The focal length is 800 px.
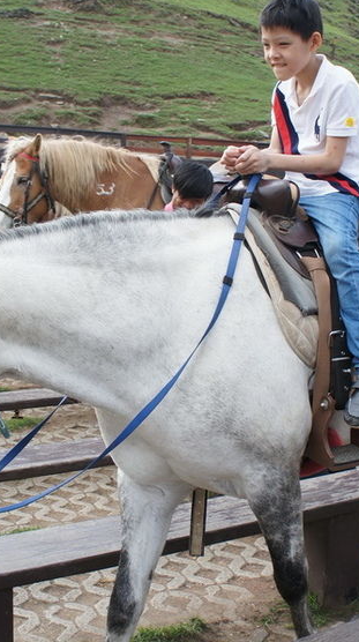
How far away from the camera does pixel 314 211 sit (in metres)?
2.91

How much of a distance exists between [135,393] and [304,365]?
59cm

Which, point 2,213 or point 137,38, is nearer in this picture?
point 2,213

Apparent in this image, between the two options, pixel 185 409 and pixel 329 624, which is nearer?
pixel 185 409

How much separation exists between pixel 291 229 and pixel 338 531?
1903 mm

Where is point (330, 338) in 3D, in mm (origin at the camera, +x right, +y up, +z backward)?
(512, -60, -2694)

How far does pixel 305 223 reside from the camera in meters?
2.91

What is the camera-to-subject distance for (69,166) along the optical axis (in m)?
5.90

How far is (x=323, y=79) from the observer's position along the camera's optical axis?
293 centimetres

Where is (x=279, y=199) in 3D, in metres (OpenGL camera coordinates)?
(0.35, 0.43, -2.79)

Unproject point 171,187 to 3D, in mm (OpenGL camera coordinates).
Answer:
(-64, 1063, -6357)

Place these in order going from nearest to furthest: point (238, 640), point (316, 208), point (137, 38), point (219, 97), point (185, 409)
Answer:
point (185, 409) → point (316, 208) → point (238, 640) → point (219, 97) → point (137, 38)

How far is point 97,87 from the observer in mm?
34008

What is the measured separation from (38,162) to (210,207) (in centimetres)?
328

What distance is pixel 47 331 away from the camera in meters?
2.38

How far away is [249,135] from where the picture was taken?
94.5 feet

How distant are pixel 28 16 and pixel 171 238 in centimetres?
4179

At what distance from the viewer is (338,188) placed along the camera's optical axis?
3004 millimetres

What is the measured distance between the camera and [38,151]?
19.3 feet

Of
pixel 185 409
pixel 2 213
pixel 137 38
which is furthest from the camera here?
pixel 137 38

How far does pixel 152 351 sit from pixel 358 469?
2340 mm

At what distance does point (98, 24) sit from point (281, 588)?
43034 millimetres

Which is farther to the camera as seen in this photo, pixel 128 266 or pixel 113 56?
pixel 113 56
